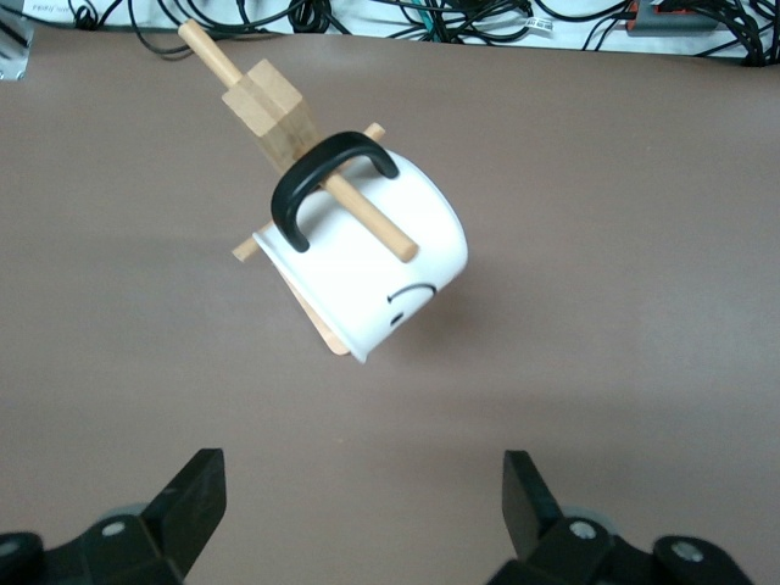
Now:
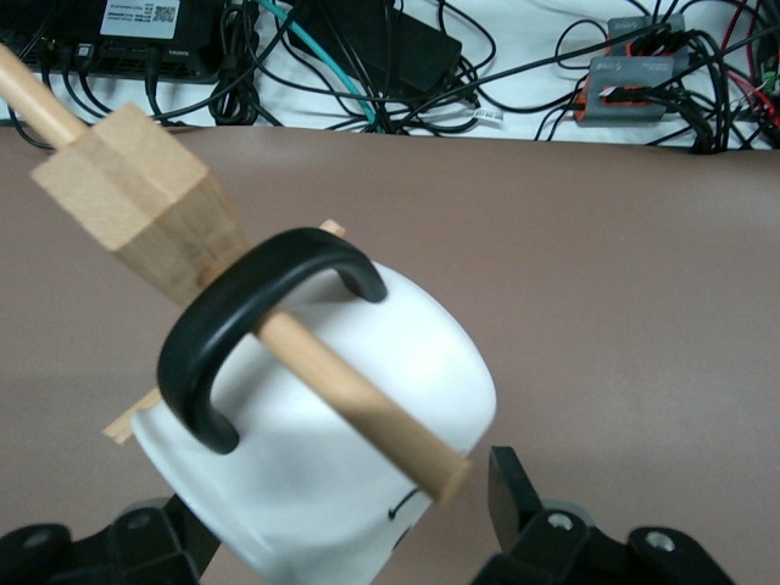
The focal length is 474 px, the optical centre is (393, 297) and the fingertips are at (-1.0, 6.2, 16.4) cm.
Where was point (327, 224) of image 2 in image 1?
[371, 127]
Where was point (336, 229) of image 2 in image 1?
[377, 131]
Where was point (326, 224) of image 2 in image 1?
[370, 127]
